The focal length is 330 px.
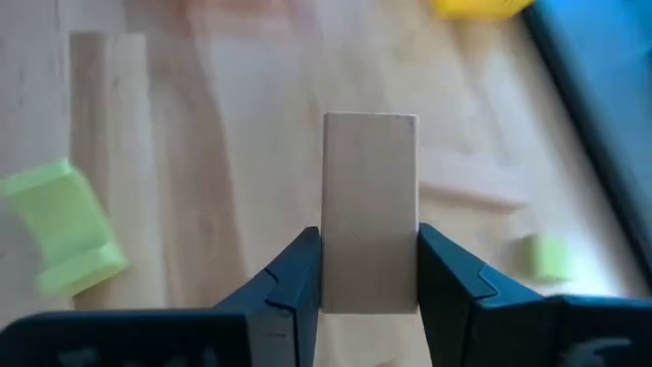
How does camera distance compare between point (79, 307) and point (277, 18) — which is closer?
point (79, 307)

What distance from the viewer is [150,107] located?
0.213m

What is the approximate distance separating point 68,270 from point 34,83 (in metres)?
0.125

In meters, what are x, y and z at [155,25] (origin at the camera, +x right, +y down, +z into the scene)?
(-0.125, -0.113, 0.232)

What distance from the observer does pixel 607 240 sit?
0.950ft

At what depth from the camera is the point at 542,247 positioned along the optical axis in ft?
0.842

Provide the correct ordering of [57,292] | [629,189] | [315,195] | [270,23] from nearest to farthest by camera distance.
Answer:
[57,292], [315,195], [270,23], [629,189]

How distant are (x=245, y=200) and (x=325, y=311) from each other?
0.127 metres

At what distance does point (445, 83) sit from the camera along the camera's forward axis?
29.4 cm

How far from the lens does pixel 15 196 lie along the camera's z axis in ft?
0.510

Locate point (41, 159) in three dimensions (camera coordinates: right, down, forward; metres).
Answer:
(-0.165, -0.014, 0.186)

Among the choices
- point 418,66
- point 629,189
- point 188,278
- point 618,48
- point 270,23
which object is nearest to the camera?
point 188,278

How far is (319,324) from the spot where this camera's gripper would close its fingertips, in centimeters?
11.4

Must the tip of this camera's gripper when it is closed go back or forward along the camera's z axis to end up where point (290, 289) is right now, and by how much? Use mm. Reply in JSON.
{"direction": "back", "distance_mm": 43}

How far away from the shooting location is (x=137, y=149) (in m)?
0.202

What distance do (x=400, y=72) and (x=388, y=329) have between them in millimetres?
203

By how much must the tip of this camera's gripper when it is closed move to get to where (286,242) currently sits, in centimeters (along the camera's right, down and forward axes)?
(-3.9, 1.8, 10.1)

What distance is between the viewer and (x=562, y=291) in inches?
10.22

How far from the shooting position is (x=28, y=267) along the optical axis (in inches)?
6.61

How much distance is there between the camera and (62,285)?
0.150 m

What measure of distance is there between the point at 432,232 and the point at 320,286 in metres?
0.036

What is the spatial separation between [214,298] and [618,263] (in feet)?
1.087

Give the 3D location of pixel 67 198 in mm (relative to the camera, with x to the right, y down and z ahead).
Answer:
(-135, 7, 167)

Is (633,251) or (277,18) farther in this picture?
(633,251)

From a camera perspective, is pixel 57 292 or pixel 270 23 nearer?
pixel 57 292

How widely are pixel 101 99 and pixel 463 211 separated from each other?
0.861 ft

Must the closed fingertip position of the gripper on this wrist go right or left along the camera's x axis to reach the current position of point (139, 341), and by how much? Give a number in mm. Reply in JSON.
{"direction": "left", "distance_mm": 32}
